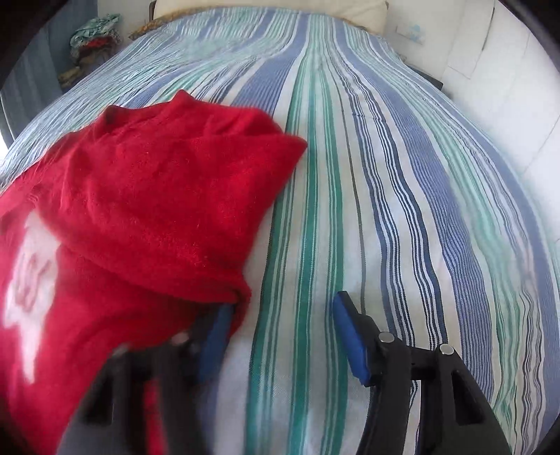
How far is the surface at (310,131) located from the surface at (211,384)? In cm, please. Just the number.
21.6
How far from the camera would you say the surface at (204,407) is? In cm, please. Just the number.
7.8
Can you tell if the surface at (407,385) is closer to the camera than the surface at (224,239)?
yep
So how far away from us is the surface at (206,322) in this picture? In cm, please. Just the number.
8.3
